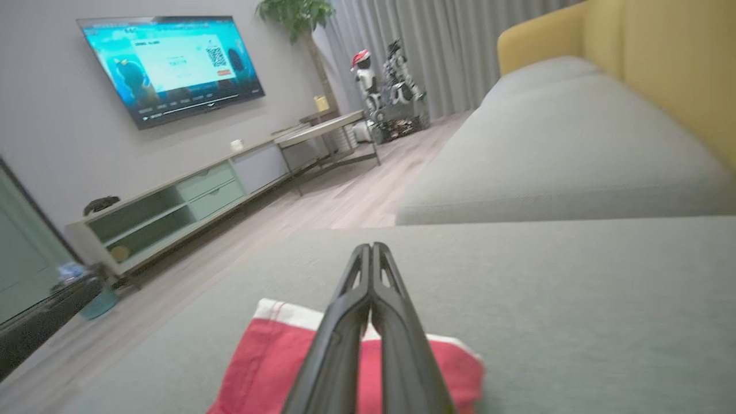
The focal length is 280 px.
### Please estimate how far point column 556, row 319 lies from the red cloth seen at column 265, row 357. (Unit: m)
0.212 m

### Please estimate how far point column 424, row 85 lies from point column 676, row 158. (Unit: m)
3.381 m

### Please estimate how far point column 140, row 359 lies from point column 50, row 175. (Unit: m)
2.073 m

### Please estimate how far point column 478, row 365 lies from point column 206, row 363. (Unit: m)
0.297 m

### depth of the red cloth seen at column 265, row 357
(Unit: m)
0.191 m

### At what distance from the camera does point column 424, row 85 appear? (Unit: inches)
132.9 in

